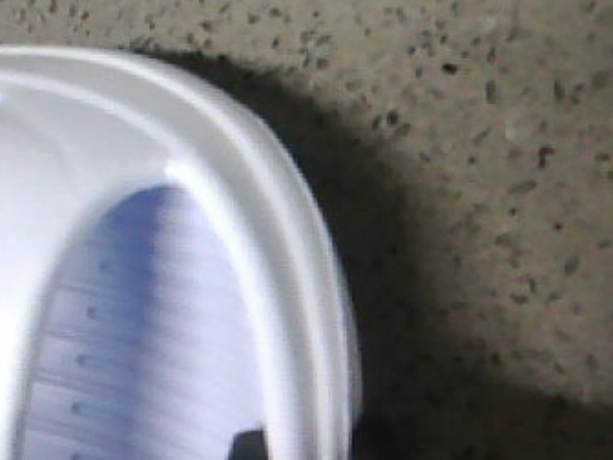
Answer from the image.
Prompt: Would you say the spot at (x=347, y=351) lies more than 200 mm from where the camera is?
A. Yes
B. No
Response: B. No

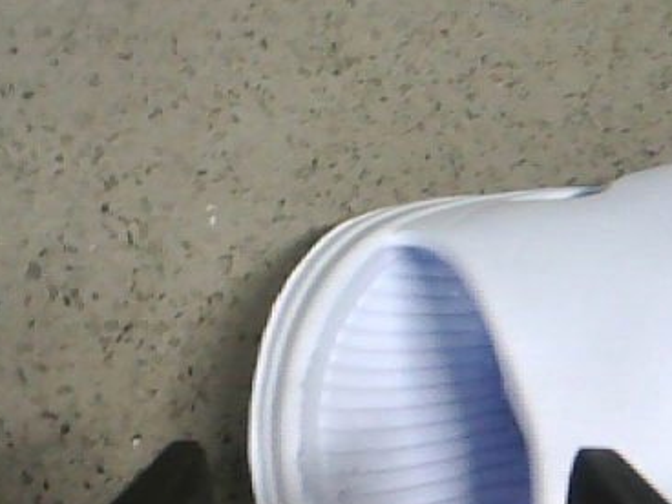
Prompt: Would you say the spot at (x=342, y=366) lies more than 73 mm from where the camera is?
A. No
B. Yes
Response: B. Yes

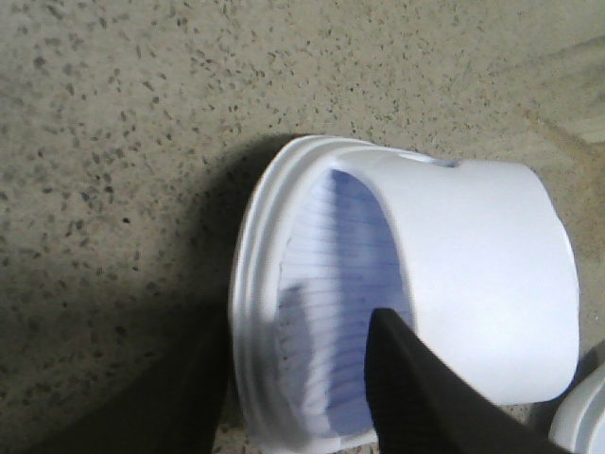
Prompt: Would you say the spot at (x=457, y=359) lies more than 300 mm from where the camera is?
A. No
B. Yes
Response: A. No

